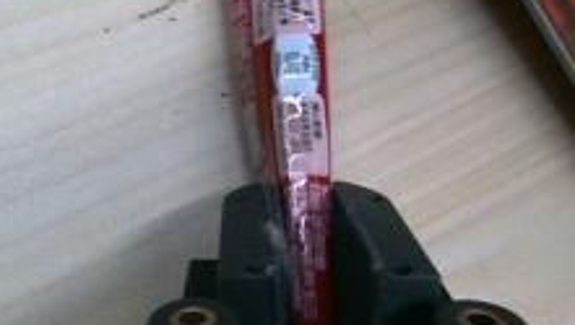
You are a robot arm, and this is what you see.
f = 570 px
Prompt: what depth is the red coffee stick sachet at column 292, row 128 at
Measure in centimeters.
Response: 9.8 centimeters

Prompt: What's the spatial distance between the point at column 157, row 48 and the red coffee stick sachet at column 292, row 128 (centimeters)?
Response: 4.8 centimeters

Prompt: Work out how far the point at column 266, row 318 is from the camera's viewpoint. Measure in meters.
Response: 0.074 meters

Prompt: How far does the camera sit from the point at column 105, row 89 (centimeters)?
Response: 12.2 centimeters

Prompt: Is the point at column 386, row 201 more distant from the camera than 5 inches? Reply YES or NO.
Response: NO

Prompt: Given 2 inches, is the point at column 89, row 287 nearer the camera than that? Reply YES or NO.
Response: NO

